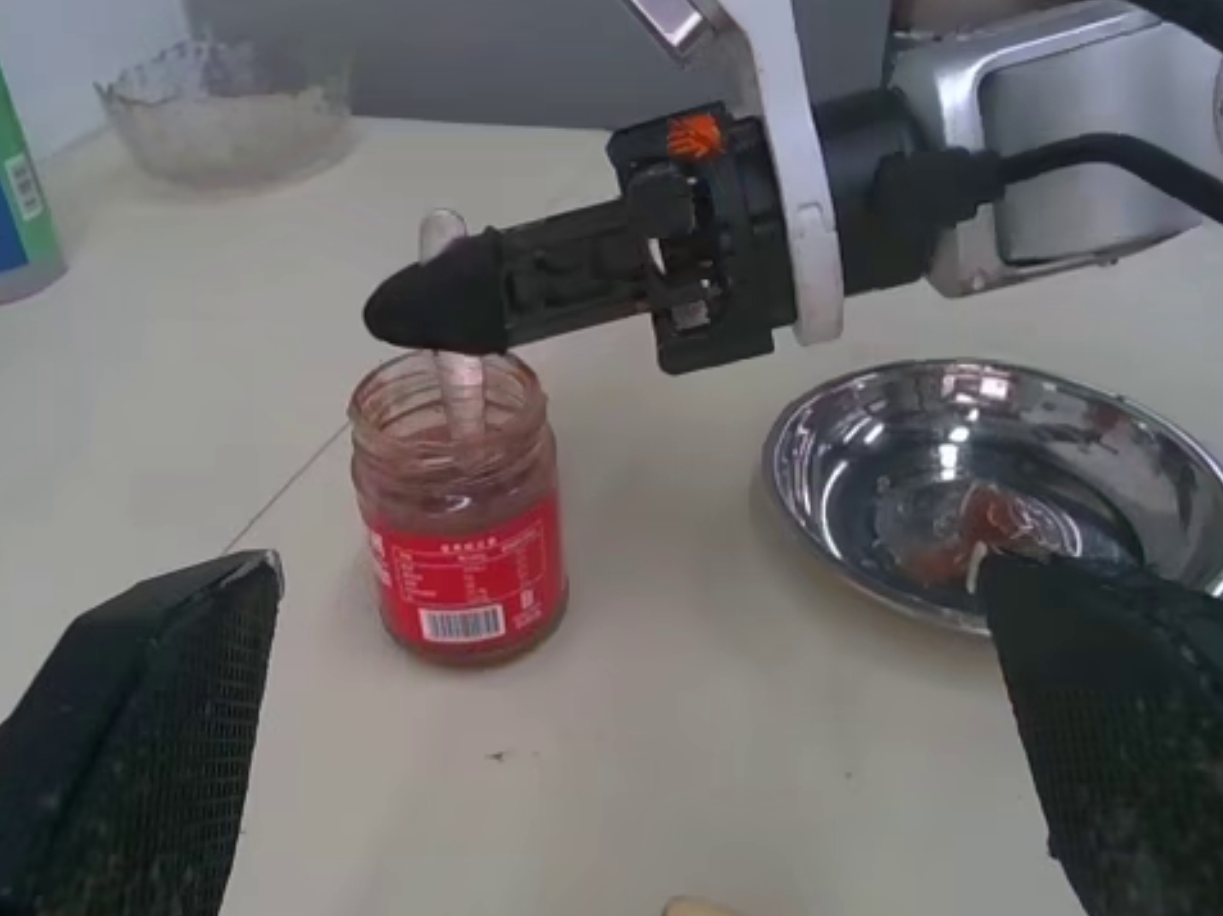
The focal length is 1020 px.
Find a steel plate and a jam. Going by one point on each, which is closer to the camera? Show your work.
Steel plate: at (890, 473), depth: about 34.6 cm
Jam: at (460, 542), depth: about 26.7 cm
Comparison: 26.7 < 34.6
Closer to the camera: jam
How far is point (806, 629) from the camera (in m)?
0.30
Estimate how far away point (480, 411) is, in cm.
26.9
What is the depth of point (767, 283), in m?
0.22
